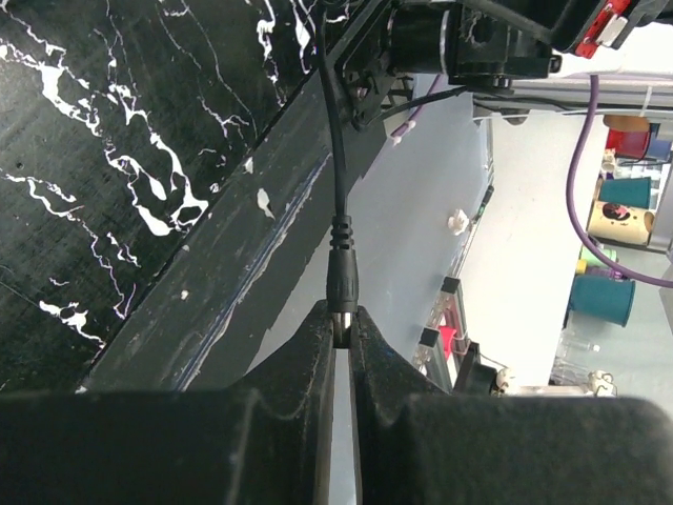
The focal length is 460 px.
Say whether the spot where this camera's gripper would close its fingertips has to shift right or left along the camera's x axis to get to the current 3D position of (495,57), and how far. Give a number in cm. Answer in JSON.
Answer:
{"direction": "right", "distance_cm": 12.7}

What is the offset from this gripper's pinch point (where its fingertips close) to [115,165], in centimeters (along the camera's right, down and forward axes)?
(-11.2, -6.2, 8.0)

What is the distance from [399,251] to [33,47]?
45.9cm

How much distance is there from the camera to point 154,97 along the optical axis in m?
0.239

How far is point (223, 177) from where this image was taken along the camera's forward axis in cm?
29.5

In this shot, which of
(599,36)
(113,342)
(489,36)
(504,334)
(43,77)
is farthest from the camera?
(504,334)

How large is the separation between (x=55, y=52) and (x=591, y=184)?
10.325 feet

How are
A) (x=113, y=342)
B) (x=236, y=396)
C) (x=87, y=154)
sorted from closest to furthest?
(x=236, y=396) → (x=87, y=154) → (x=113, y=342)

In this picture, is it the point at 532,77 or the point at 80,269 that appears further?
the point at 532,77

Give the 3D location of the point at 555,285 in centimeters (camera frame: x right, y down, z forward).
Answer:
(121.5, 18.3, 247.5)

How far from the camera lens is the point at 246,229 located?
0.326 metres

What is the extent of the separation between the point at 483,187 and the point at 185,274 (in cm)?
76.2

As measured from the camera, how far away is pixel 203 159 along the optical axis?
277mm

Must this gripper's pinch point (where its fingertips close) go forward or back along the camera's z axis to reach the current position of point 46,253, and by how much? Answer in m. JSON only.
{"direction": "forward", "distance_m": 0.059}

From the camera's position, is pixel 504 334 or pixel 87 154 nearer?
pixel 87 154

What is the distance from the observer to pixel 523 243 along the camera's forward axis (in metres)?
2.637

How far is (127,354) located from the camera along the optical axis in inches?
10.19

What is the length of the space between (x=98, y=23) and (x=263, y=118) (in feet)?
0.407

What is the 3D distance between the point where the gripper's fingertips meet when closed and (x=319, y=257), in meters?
0.269

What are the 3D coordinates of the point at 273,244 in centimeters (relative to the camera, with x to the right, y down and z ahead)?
(-4.8, -0.6, 35.3)

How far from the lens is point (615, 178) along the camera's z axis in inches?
115.05

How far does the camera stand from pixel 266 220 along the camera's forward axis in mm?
343

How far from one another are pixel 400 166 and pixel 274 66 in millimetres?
253

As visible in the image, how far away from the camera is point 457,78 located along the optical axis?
40.0cm

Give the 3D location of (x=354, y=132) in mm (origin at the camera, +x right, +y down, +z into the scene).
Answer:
(18, -112, 426)

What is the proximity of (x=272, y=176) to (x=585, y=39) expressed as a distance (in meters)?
0.233

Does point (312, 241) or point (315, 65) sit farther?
point (312, 241)
